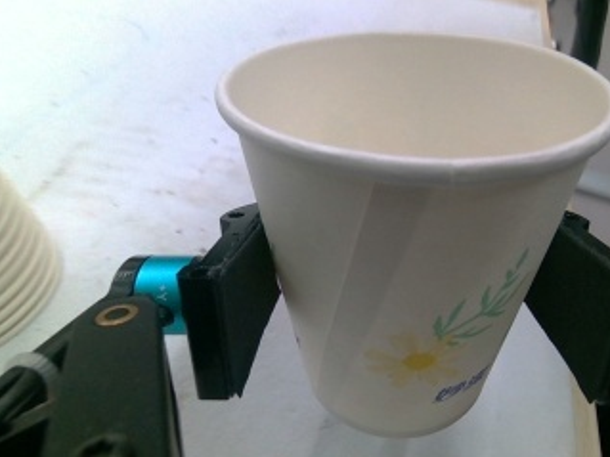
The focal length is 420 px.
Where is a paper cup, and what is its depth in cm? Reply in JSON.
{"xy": [421, 136], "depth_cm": 10.3}
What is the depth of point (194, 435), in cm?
14.2
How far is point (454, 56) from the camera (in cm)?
9.6
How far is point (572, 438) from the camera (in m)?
0.152
